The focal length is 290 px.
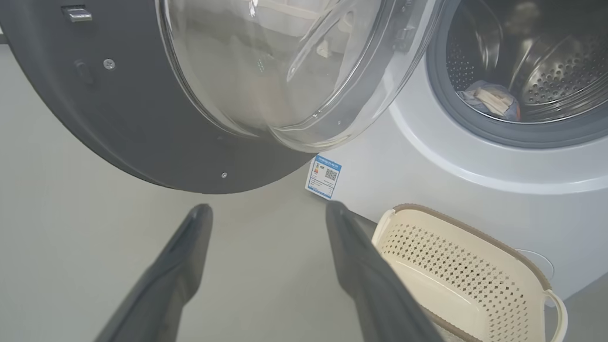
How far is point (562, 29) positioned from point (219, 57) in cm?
73.7

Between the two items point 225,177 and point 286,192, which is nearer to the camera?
point 225,177

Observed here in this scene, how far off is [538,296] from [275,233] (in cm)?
47.5

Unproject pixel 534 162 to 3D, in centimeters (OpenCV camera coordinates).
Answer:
(37.5, -1.4, 48.7)

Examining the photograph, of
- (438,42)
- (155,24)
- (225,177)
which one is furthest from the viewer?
(438,42)

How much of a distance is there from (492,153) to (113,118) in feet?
1.830

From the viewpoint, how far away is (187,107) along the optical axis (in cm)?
22.8

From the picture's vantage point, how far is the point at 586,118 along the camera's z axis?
432 millimetres

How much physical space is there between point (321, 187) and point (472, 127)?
0.333m

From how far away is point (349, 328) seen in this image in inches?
19.68

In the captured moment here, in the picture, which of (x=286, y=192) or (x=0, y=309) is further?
(x=286, y=192)

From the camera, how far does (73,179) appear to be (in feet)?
2.041

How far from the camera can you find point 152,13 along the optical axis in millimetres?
172

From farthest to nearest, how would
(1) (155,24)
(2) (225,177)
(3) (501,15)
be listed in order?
1. (3) (501,15)
2. (2) (225,177)
3. (1) (155,24)

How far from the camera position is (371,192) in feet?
2.098

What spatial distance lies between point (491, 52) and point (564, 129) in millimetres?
299

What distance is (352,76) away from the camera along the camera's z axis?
37.2cm

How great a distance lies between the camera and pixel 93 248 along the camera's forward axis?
0.511 metres

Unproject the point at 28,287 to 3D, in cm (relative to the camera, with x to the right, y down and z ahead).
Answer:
(-46.8, 20.1, 43.1)

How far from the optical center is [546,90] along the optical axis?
64.8 centimetres

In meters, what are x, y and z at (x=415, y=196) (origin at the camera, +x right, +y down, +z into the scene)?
(0.224, 0.052, 0.595)

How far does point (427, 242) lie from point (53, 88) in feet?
2.075

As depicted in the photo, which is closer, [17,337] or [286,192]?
[17,337]
